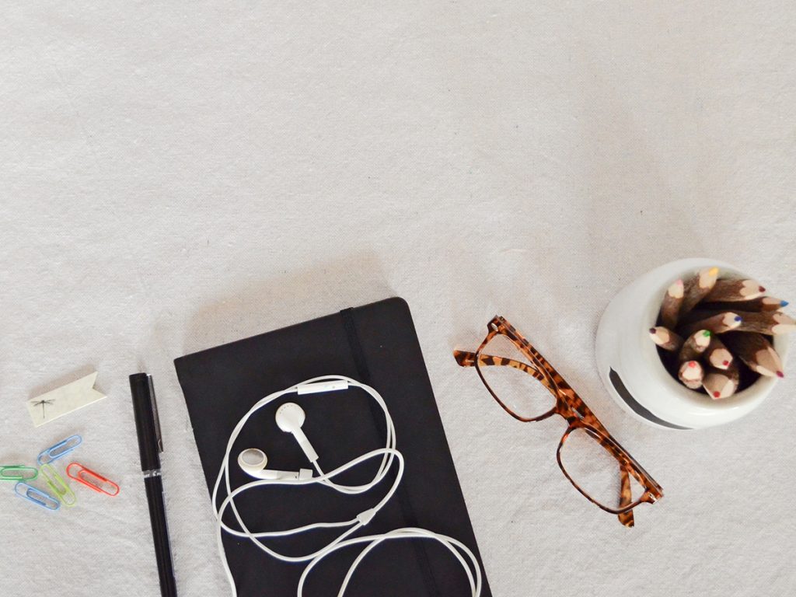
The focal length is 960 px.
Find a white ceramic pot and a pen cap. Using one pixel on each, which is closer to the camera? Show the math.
White ceramic pot: pixel (645, 364), depth: about 49.7 cm
Pen cap: pixel (145, 421), depth: about 56.2 cm
Compare the depths: 49.7 < 56.2
Answer: white ceramic pot
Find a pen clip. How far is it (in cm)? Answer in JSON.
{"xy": [155, 415], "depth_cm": 57.1}
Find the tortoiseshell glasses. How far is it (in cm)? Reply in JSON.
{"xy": [581, 432], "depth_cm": 57.6}
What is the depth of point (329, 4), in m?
0.605
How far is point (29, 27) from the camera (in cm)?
60.2
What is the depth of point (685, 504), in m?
0.570
